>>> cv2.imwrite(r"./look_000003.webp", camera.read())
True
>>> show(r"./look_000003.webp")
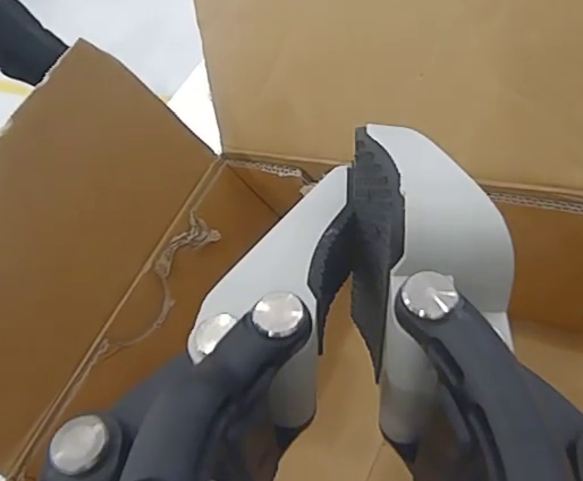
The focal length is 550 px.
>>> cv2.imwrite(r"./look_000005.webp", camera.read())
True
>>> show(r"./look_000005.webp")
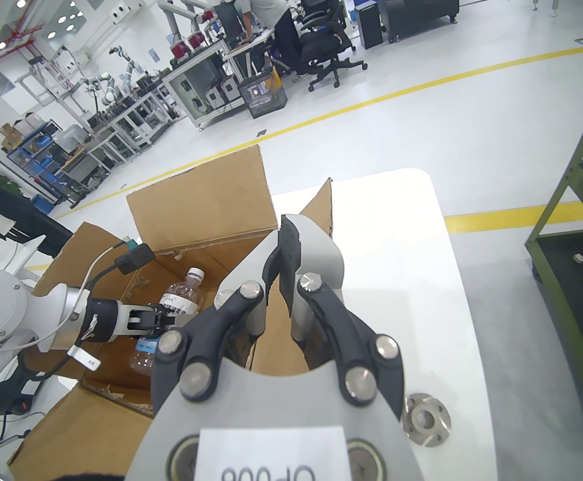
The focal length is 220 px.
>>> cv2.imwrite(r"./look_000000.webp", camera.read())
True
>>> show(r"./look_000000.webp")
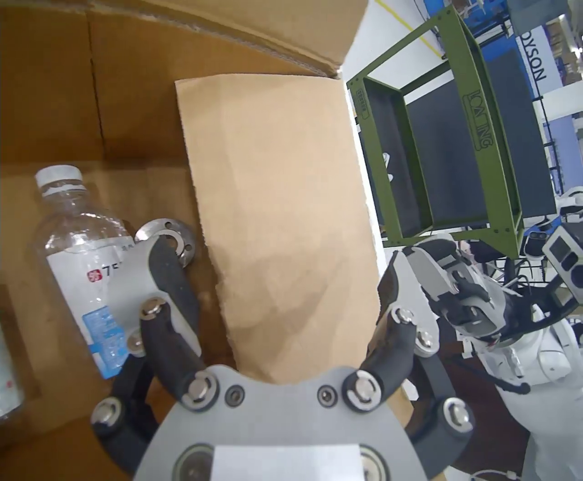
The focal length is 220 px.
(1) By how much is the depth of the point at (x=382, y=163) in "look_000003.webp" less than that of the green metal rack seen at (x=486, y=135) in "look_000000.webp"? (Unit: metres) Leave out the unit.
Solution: 0.44
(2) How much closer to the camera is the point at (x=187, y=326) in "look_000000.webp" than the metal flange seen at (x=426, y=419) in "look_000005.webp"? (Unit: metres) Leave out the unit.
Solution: 0.15
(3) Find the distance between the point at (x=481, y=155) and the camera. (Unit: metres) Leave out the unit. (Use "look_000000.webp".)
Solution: 0.57
